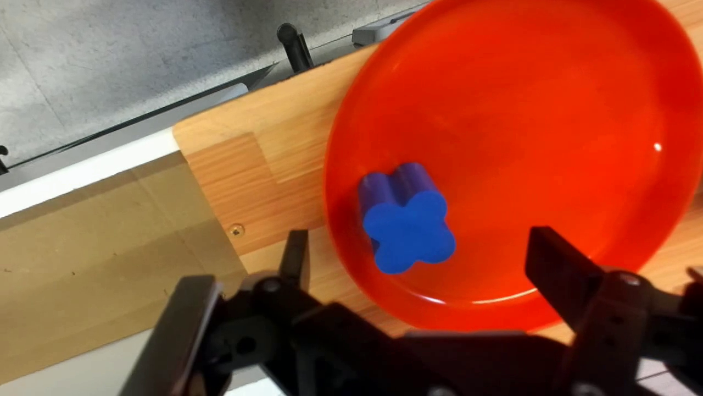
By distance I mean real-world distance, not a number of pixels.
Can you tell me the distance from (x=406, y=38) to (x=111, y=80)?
730 millimetres

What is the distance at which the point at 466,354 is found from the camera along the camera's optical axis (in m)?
0.089

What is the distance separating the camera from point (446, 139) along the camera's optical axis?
0.195m

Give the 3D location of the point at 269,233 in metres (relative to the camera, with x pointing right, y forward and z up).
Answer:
(-0.044, 0.217, -0.019)

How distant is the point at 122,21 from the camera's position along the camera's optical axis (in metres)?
0.688

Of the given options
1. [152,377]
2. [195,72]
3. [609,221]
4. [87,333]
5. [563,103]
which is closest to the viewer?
[152,377]

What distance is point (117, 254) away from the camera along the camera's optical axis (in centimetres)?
31.5

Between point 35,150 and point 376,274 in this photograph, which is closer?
point 376,274

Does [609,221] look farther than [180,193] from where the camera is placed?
No

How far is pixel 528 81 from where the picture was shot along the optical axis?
0.186 meters

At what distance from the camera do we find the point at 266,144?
19.8 cm

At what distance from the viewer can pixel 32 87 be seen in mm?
719

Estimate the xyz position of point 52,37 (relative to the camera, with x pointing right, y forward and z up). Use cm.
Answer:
(-51.1, 69.1, 27.6)

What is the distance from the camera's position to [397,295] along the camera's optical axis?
0.717 feet

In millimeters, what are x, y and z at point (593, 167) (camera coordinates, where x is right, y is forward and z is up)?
(123, 205, 16)

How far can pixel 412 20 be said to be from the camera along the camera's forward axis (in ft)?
0.534

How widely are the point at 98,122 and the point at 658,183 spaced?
0.842 metres

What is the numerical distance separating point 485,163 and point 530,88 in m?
0.040

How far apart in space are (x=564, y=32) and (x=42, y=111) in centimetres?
86.6

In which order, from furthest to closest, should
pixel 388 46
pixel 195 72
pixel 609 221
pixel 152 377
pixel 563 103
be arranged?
pixel 195 72 > pixel 609 221 > pixel 563 103 > pixel 388 46 > pixel 152 377

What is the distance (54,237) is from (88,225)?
28 millimetres

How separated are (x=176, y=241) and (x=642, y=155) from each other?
310 millimetres

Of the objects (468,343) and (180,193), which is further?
(180,193)
